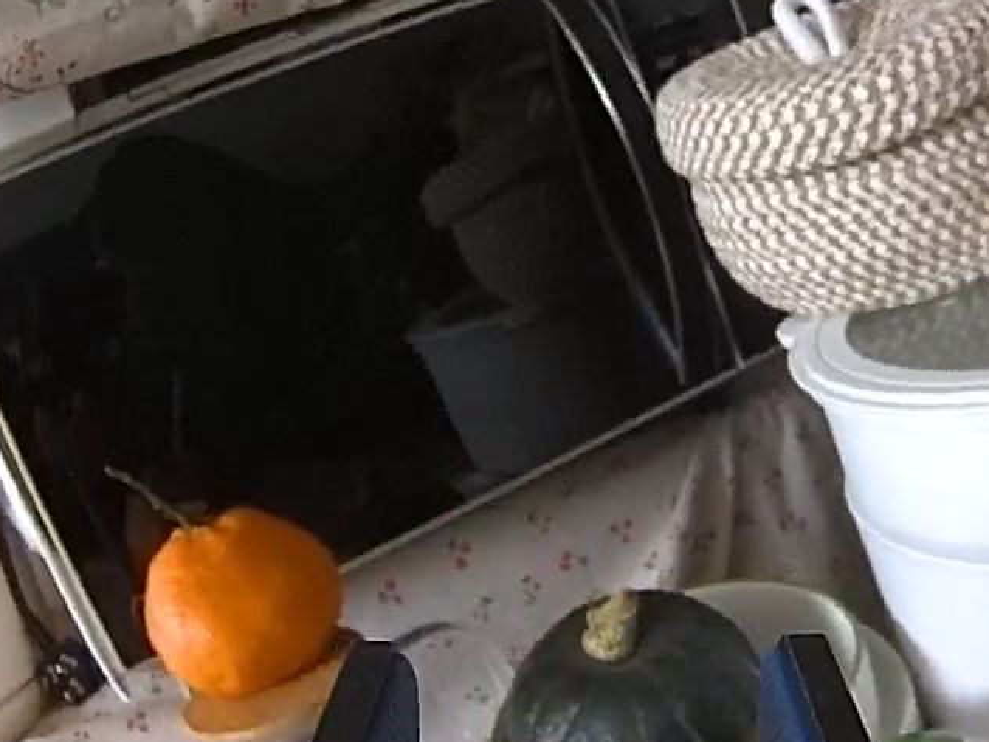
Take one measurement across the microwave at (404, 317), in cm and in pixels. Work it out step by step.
True size ≈ 26.9 cm
Opposite edges: (265, 31), (491, 496)
Size in pixels = sqrt((491 - 265)^2 + (496 - 31)^2) = 517 px
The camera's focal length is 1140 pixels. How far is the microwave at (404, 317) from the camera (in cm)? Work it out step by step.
Distance from the camera = focal length * true size / size in pixels = 1140 * 26.9 / 517 = 59.3 cm
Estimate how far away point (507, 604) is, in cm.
64.3
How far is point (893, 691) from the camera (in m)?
0.423
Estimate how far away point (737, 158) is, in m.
0.424
